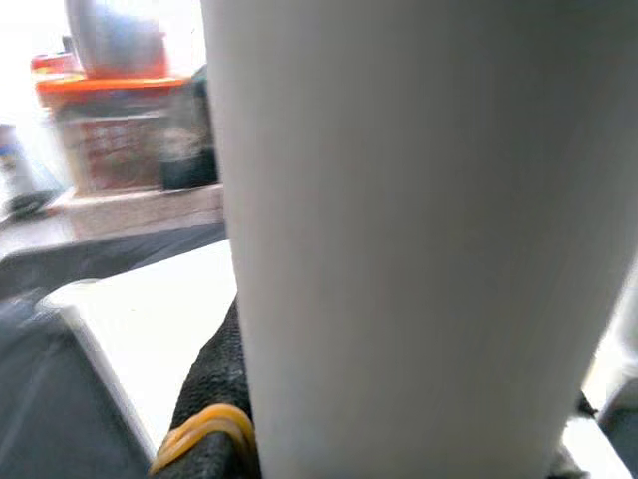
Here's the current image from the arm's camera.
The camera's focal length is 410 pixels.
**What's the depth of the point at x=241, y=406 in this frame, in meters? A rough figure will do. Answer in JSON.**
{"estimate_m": 0.07}

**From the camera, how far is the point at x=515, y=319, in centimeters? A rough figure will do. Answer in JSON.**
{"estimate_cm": 5}

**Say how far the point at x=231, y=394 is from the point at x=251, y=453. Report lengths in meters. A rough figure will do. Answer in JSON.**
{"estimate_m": 0.01}

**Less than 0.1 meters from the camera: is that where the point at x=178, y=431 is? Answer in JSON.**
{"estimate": true}

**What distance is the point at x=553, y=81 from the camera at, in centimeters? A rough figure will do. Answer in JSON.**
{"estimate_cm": 4}

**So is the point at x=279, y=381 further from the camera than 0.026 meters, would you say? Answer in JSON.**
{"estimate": true}

